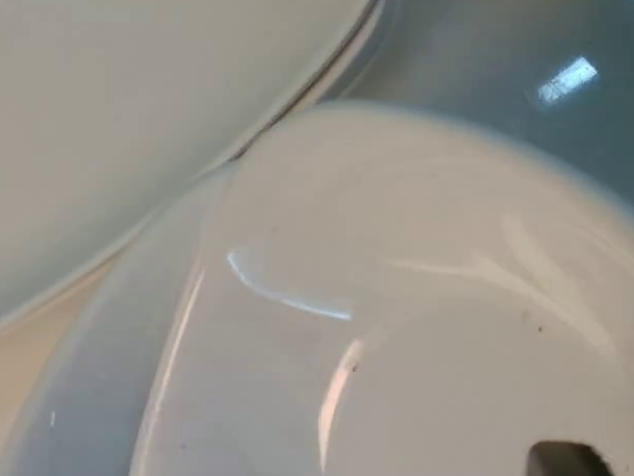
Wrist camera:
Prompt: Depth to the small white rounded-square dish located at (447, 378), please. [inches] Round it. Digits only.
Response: 6

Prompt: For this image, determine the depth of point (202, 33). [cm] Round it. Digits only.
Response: 24

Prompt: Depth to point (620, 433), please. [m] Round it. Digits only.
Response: 0.15

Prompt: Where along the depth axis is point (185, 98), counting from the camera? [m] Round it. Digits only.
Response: 0.25

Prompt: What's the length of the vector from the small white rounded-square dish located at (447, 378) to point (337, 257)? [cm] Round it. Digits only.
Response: 3

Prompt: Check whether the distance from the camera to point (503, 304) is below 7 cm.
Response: No

